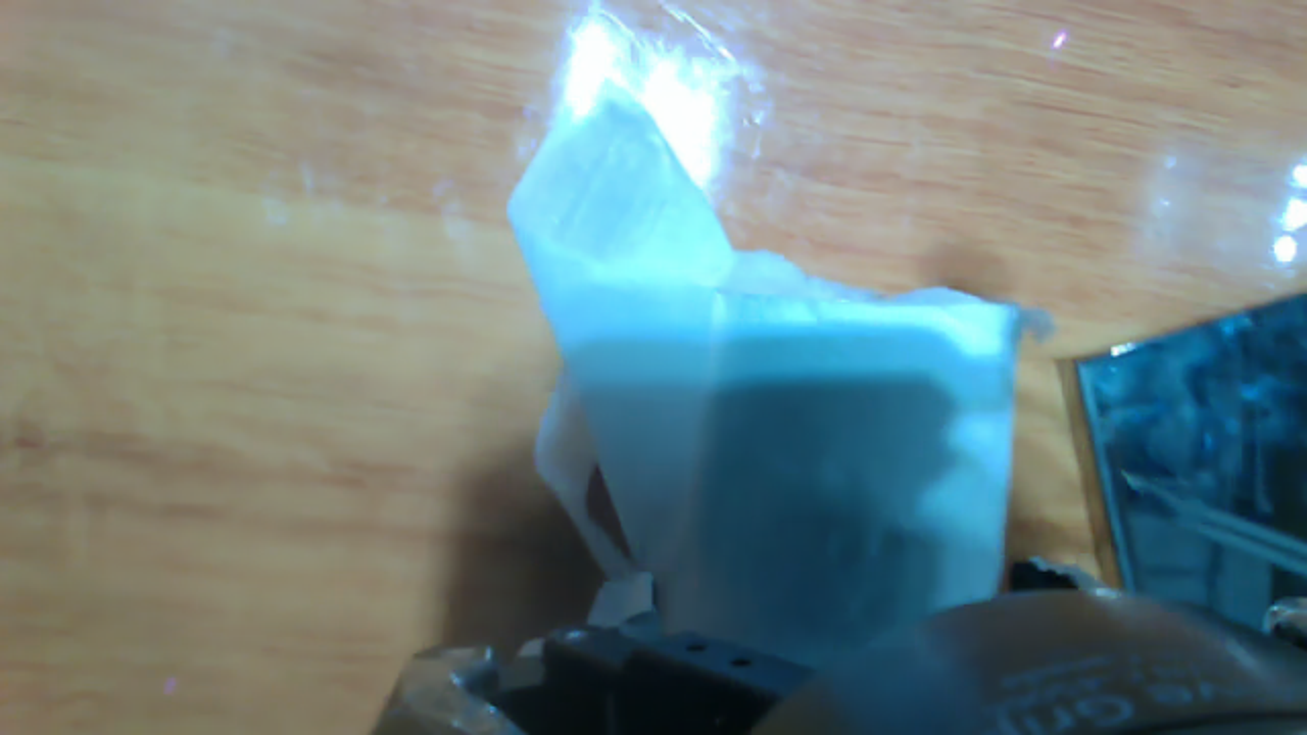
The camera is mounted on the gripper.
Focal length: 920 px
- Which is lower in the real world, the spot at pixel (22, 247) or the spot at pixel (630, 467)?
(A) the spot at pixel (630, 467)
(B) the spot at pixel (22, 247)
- B
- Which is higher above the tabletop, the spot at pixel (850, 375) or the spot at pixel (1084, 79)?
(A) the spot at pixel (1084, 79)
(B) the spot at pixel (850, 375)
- B
